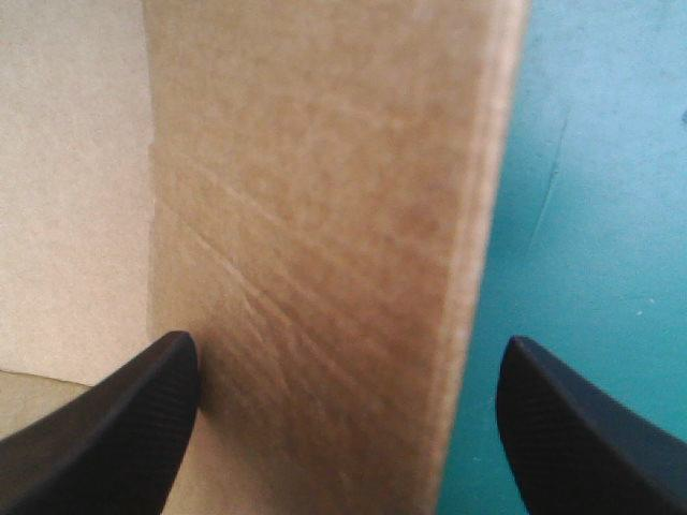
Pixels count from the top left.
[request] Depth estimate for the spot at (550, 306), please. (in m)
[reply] around 0.171 m
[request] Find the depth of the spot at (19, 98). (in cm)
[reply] around 18.2 cm
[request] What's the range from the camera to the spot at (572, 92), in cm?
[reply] around 15.0 cm
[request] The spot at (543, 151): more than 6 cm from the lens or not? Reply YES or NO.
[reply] YES
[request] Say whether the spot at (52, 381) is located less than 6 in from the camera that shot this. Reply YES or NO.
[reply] NO
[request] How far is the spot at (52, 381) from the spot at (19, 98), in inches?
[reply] around 4.4 in
